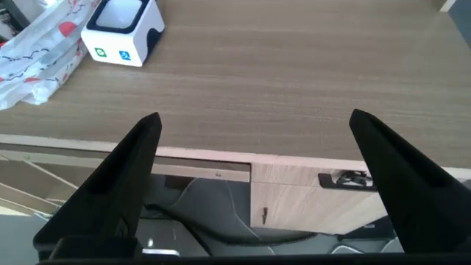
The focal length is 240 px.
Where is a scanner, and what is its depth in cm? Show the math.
Pixel: (121, 33)
Edge pixels: (81, 33), (161, 33)
Size in pixels = 161 − 81 = 80 px
Actual size ≈ 12.6 cm
Distance = focal length × actual size ÷ size in pixels = 240 × 12.6 ÷ 80 = 37.8 cm
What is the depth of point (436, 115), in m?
0.342
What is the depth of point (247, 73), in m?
0.389
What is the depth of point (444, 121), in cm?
33.9
